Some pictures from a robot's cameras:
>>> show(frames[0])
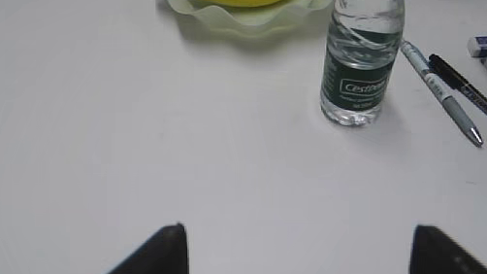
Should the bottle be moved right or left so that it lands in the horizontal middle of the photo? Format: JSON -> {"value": "left"}
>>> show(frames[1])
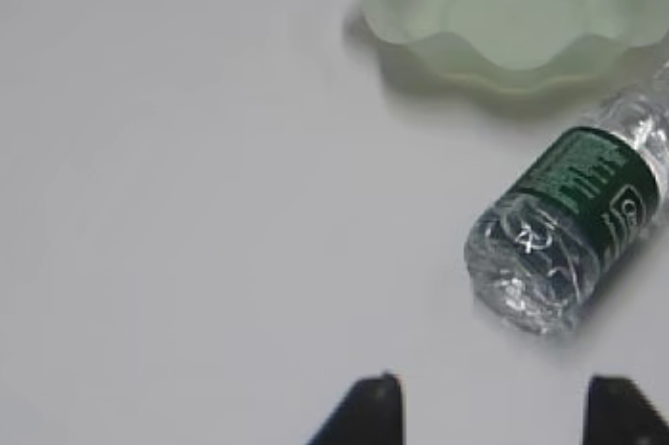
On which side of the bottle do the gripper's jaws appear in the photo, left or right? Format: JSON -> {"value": "left"}
